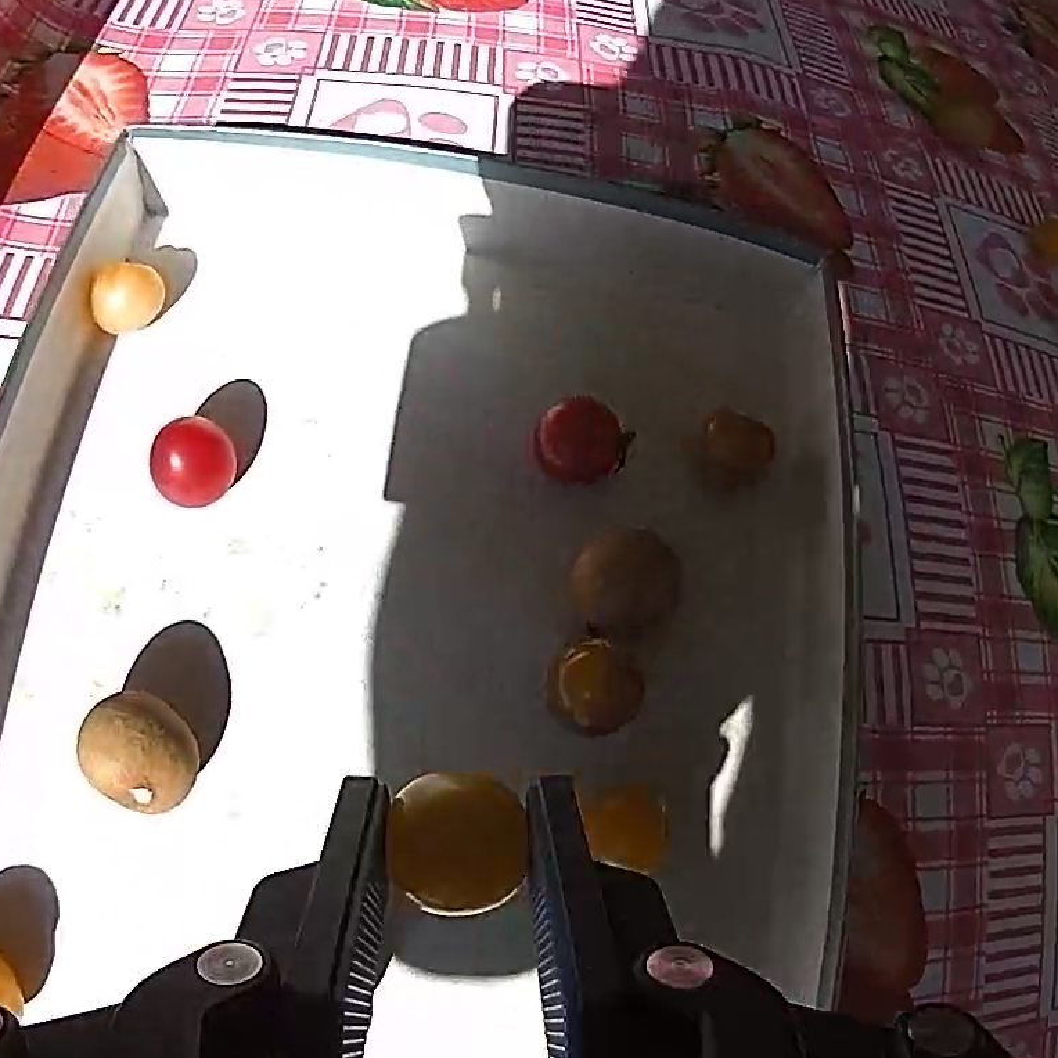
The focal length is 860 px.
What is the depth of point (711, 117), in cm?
28.2
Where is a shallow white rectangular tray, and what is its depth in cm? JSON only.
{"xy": [407, 302], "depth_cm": 23.5}
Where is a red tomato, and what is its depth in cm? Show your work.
Pixel: (191, 459)
Endpoints: (161, 493), (222, 431)
Span in pixels = √((222 - 161)² + (493 - 431)²) = 87 px
Physical span ≈ 2.1 cm
Distance = focal length × physical span / span in pixels = 860 × 2.1 / 87 = 20.8 cm
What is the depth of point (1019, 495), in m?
0.247
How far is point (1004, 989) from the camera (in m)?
0.196
